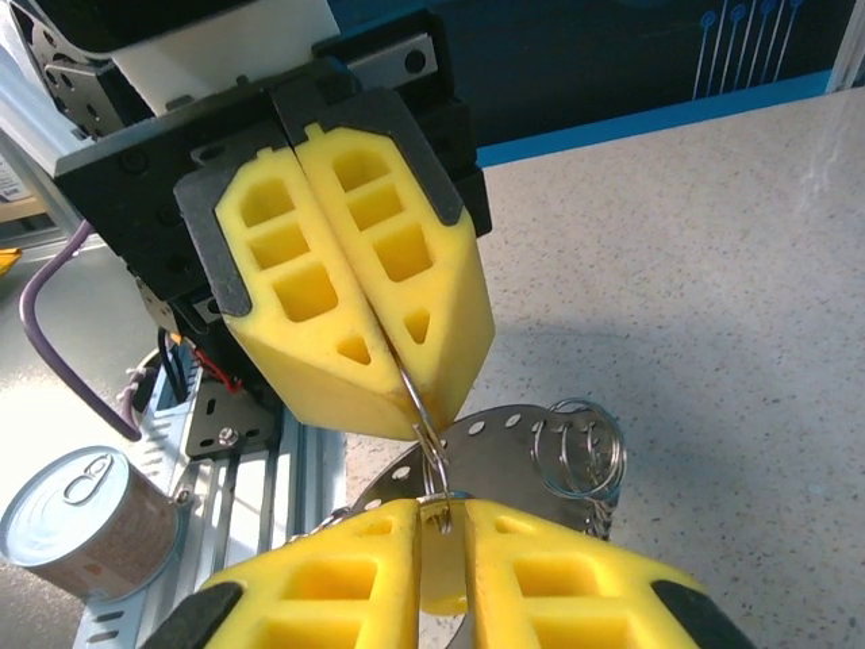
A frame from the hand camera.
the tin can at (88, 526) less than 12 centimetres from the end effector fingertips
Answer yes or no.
no
